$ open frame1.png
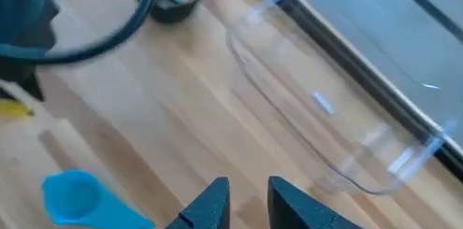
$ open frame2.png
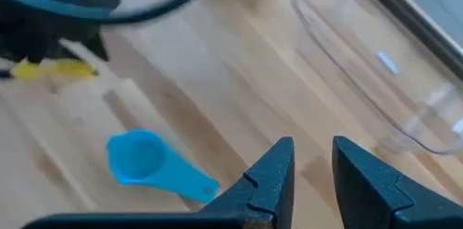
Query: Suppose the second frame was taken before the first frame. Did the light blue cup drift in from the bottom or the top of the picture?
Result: the top
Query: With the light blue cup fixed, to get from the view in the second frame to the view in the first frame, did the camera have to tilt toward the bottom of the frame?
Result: no
